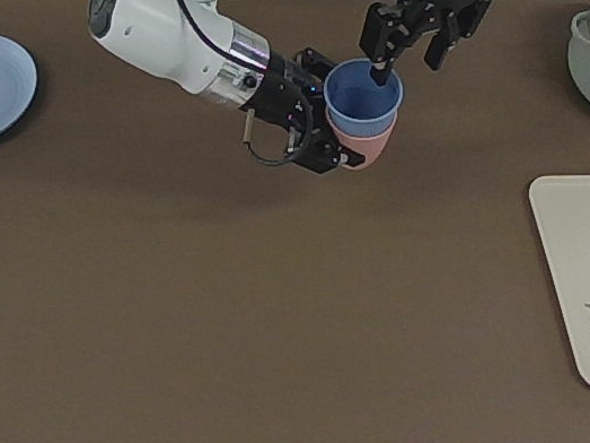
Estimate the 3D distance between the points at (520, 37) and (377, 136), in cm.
55.9
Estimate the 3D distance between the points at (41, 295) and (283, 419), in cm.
35.3
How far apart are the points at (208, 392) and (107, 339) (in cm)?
14.5
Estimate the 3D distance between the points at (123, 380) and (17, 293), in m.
0.188
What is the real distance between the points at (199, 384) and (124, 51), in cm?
43.4
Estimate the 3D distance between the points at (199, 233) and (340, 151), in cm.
28.6
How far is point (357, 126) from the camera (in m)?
0.749
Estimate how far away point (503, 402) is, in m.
0.846
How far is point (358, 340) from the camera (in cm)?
88.5
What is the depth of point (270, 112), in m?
0.747
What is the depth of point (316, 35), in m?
1.201
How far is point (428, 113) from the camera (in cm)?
110.2
